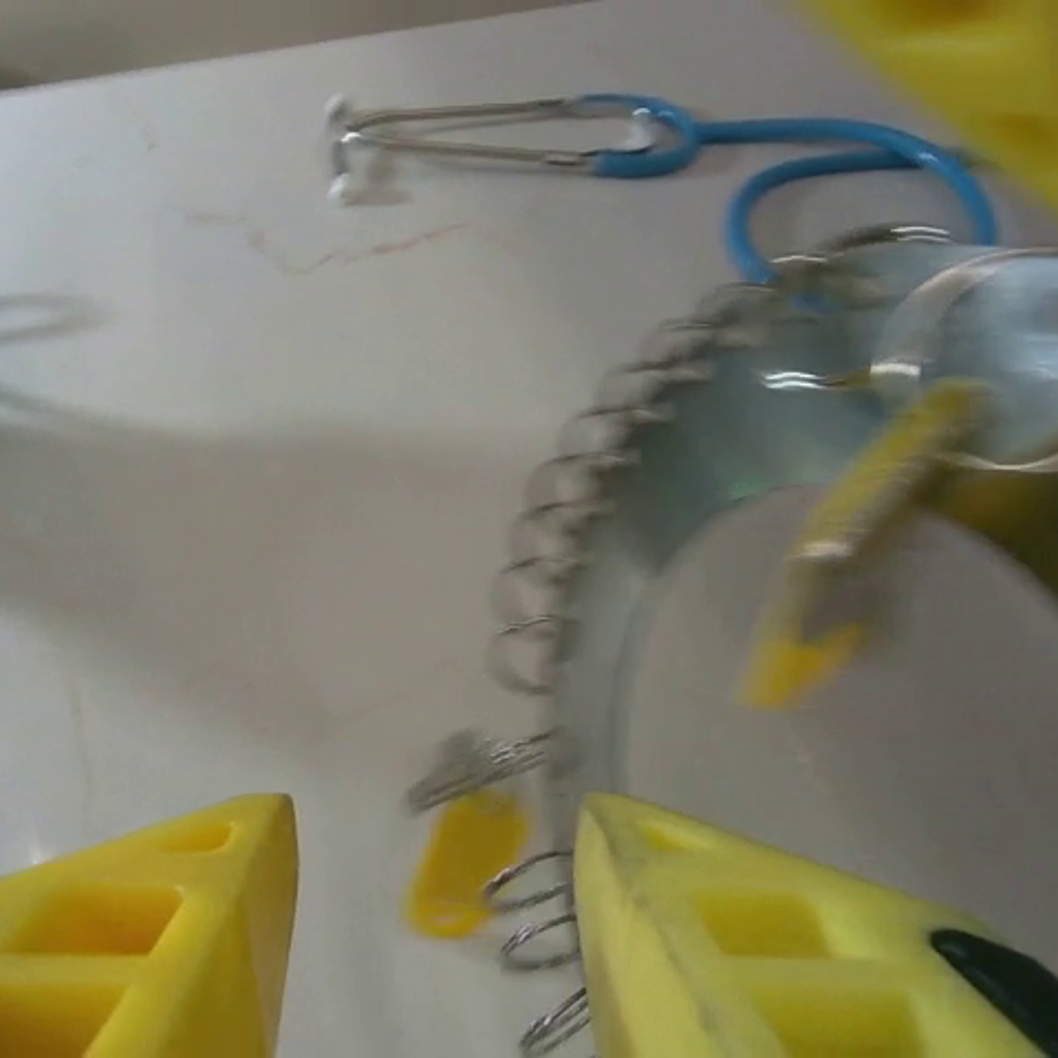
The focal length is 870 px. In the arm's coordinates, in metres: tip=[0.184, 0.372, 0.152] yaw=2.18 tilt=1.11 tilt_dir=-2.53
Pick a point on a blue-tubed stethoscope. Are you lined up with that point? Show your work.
Blue-tubed stethoscope: at (677, 133)
Spot straight below the gripper: (437, 1023)
Offset right in the picture ≈ 0.119 m
Offset up in the picture ≈ 0.383 m
Picture right, in the arm's axes = (cos(yaw), sin(yaw)) = (cos(2.18), sin(2.18)) = (-0.572, 0.820)
Picture up, in the arm's axes = (-sin(yaw), cos(yaw)) = (-0.820, -0.572)
Move = offset right × picture right + offset up × picture up = 0.119 × (-0.572, 0.820) + 0.383 × (-0.820, -0.572) = (-0.382, -0.121) m
Goal = tip + move = (0.184, 0.372) + (-0.382, -0.121) = (-0.198, 0.251) m
Length of the move = √((-0.382)² + (-0.121)²) = 0.401 m
Lined up (within 0.02 m)? 0.401 ≥ 0.02, so no
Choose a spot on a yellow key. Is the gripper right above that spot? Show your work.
Yellow key: at (481, 827)
Spot straight below the gripper: (437, 1023)
Offset right in the picture ≈ 0.012 m
Offset up in the picture ≈ 0.047 m
Picture right, in the arm's axes = (cos(yaw), sin(yaw)) = (cos(2.18), sin(2.18)) = (-0.572, 0.820)
Picture up, in the arm's axes = (-sin(yaw), cos(yaw)) = (-0.820, -0.572)
Move = offset right × picture right + offset up × picture up = 0.012 × (-0.572, 0.820) + 0.047 × (-0.820, -0.572) = (-0.045, -0.017) m
Goal = tip + move = (0.184, 0.372) + (-0.045, -0.017) = (0.139, 0.355) m
Length of the move = √((-0.045)² + (-0.017)²) = 0.048 m
Lined up (within 0.02 m)? 0.048 ≥ 0.02, so no
